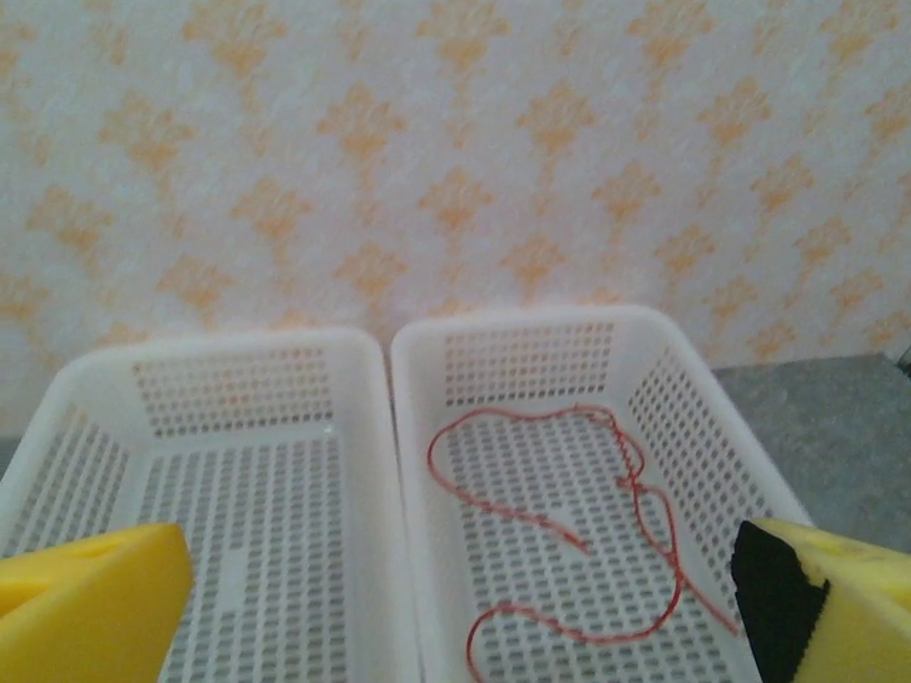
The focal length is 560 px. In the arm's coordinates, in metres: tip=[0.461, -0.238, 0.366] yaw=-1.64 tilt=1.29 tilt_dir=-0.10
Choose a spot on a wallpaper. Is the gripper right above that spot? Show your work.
Wallpaper: at (225, 164)
Spot straight below the gripper: below the image
Gap right in the image ≈ -0.156 m
Gap up in the image ≈ 0.329 m
Image right, in the arm's axes = (cos(yaw), sin(yaw)) = (cos(-1.64), sin(-1.64)) = (-0.069, -0.998)
Image up, in the arm's axes = (-sin(yaw), cos(yaw)) = (0.998, -0.069)
Move = gap right * image right + gap up * image up = -0.156 * (-0.069, -0.998) + 0.329 * (0.998, -0.069) = (0.339, 0.133) m
Goal = tip + move = (0.461, -0.238) + (0.339, 0.133) = (0.800, -0.105) m
Distance to move = sqrt(0.339^2 + 0.133^2) = 0.364 m
Lined up (within 0.02 m)? 0.364 >= 0.02, so no
